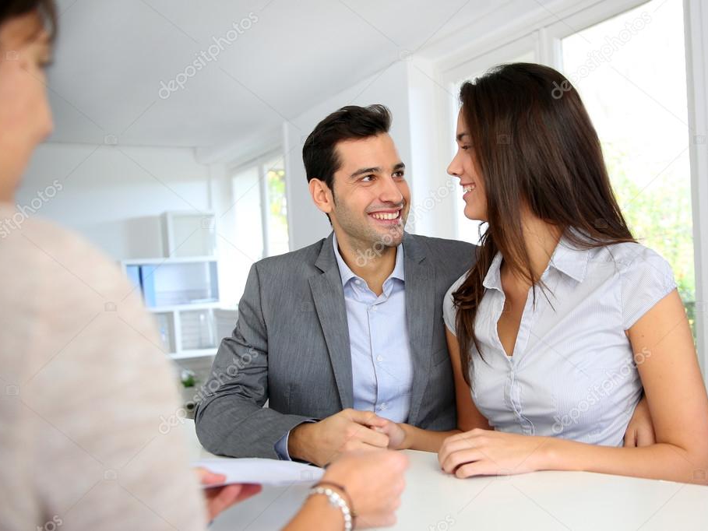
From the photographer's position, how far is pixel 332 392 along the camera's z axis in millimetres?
2230

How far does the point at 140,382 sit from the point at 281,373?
1.84 m

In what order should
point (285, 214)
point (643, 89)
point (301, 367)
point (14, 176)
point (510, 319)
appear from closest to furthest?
point (14, 176), point (510, 319), point (301, 367), point (643, 89), point (285, 214)

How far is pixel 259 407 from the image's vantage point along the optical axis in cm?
208

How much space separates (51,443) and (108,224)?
8.77 metres

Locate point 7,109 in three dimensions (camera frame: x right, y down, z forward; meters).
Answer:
(-0.22, -0.10, 0.42)

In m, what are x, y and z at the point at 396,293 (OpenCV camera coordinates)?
(0.15, 0.10, 2.37)

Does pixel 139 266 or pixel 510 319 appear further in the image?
pixel 139 266

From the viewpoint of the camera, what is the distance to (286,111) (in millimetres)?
6811

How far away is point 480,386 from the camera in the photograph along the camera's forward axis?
182cm

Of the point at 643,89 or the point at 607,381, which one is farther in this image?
the point at 643,89

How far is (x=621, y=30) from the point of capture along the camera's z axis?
370 cm

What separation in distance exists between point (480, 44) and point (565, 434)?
366cm

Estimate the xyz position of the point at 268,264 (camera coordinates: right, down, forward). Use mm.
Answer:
(-310, -4, 2403)

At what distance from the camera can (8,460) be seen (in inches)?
16.6

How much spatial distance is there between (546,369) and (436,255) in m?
0.81

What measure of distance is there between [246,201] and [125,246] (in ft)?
5.51

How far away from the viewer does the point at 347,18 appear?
4.42m

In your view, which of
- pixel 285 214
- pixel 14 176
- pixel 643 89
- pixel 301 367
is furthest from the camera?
pixel 285 214

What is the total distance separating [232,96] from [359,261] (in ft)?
13.7

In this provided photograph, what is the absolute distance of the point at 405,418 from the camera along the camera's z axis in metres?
2.24

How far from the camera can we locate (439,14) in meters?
4.39

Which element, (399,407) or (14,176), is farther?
(399,407)
